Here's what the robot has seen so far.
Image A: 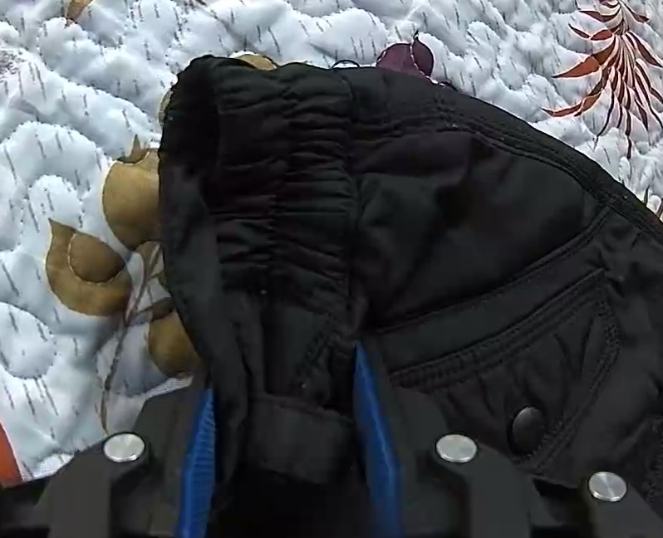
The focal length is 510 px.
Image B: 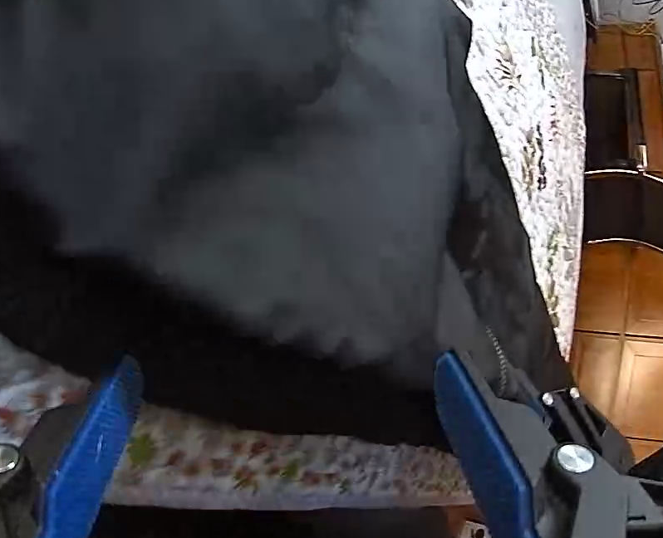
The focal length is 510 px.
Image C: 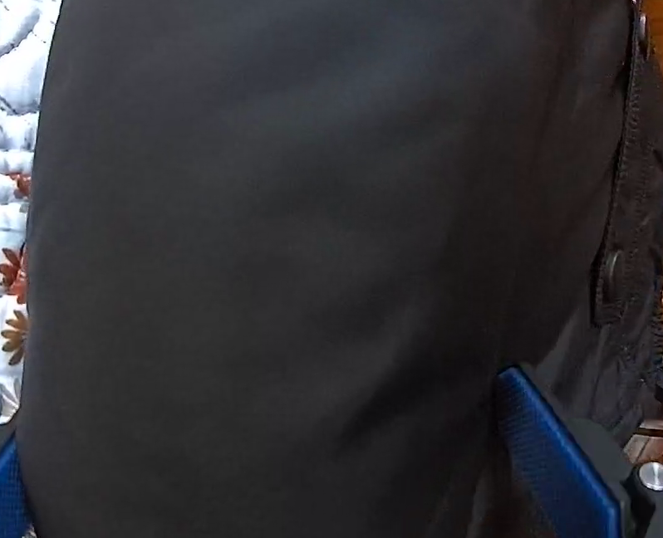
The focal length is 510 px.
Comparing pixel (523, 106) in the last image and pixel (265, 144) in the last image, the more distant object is pixel (523, 106) in the last image.
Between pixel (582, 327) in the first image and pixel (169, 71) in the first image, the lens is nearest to pixel (169, 71) in the first image.
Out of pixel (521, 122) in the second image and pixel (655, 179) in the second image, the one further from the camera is pixel (655, 179) in the second image.
